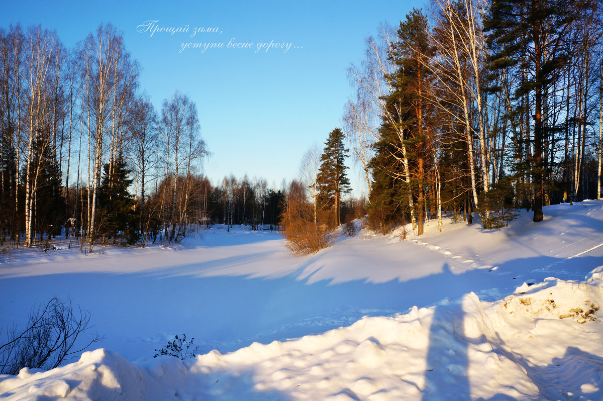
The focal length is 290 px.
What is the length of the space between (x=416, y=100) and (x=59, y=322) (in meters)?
18.5

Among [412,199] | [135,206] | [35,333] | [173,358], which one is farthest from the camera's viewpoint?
[135,206]

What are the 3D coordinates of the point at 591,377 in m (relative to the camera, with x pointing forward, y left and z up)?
(2.63, -2.64, -1.62)

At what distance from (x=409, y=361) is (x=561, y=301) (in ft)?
8.71

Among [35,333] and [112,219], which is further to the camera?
[112,219]

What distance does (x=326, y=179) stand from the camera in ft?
109

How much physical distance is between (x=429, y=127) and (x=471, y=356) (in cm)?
1472

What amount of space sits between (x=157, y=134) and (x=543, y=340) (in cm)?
2378

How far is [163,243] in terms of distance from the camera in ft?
70.1

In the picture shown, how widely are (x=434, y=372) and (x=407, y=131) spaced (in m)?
17.0

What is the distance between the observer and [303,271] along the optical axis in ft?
40.0

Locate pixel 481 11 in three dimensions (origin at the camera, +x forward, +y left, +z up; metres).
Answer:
(13.49, -8.43, 8.86)

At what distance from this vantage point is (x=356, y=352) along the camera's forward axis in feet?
10.1

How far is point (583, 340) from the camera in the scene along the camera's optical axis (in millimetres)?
3307

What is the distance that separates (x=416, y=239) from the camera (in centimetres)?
1519

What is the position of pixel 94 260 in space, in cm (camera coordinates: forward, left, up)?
(1373, 985, -286)

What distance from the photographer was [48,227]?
57.2 feet

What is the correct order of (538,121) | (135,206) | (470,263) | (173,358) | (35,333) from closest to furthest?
(173,358), (35,333), (470,263), (538,121), (135,206)

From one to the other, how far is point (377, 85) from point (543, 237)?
455 inches

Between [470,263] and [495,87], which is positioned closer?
[470,263]

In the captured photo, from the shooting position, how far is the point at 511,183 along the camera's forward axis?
408 inches

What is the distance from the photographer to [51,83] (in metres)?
16.6

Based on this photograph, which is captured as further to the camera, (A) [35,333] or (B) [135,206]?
(B) [135,206]
